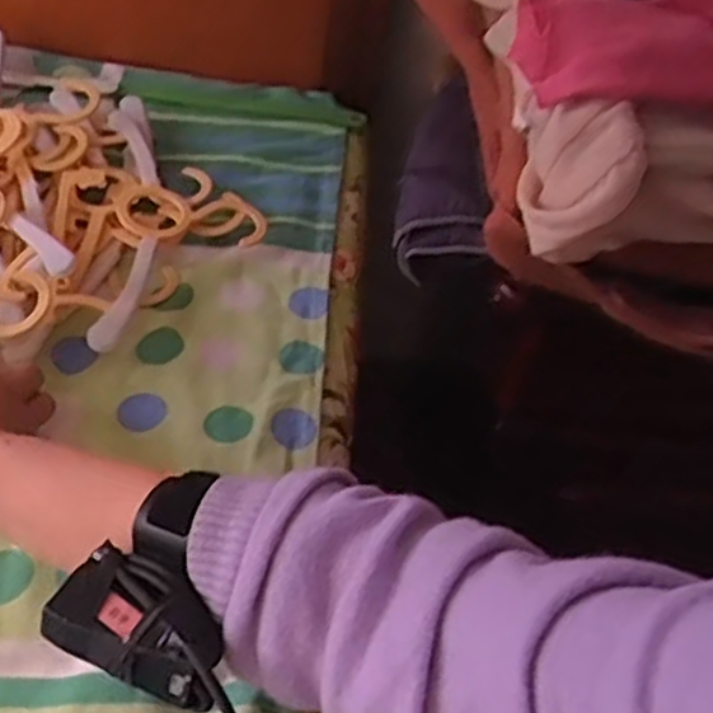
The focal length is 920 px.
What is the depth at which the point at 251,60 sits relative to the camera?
0.904 m

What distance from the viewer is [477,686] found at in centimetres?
30.8

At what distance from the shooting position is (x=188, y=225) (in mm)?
715

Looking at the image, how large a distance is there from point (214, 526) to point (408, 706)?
10.9 cm

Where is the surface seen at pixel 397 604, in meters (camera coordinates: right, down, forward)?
(0.015, 0.094, 0.341)

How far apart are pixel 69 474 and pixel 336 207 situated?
0.417 metres

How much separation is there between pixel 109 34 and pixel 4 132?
0.775 ft

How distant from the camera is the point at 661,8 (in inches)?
18.90

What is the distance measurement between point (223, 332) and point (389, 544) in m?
0.338

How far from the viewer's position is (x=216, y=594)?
1.216 ft

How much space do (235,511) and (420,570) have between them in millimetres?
86

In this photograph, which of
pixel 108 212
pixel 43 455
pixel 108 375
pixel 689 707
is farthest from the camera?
pixel 108 212

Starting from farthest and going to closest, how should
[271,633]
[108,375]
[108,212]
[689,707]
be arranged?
[108,212]
[108,375]
[271,633]
[689,707]

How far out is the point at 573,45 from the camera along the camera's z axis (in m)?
0.459

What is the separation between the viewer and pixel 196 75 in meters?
0.931

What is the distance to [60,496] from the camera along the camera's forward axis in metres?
0.416

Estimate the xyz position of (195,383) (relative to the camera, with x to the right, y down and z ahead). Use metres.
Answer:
(-0.111, 0.019, 0.624)

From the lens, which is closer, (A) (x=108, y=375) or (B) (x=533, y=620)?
(B) (x=533, y=620)

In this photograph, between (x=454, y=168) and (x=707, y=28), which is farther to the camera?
(x=454, y=168)

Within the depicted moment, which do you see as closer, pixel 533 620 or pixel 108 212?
pixel 533 620

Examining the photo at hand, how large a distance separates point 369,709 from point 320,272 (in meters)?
0.431

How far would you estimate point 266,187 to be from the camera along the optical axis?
0.783 m

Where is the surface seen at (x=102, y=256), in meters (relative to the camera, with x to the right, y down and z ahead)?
(-0.195, -0.075, 0.697)
